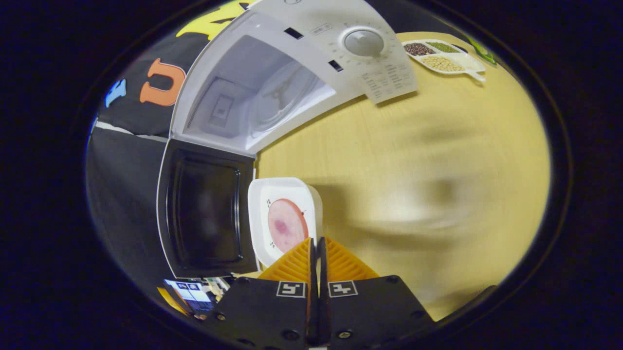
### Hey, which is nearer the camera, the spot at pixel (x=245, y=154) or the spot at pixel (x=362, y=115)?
Looks like the spot at pixel (x=362, y=115).

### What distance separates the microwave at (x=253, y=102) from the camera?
About 14.8 inches.

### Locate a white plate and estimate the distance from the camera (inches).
(x=284, y=189), 7.9 inches

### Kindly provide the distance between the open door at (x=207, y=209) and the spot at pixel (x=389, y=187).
Approximately 13.4 inches.

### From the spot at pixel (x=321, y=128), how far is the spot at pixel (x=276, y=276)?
10.2 inches or so.

